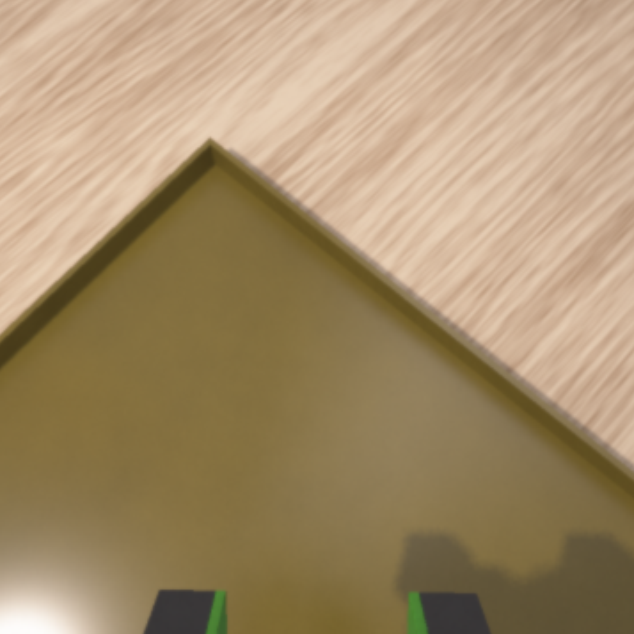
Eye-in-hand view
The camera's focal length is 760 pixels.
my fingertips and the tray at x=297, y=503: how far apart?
about 13 centimeters
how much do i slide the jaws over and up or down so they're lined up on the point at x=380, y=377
right: 2 centimeters; up: 0 centimeters
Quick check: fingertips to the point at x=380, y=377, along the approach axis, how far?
about 15 centimeters
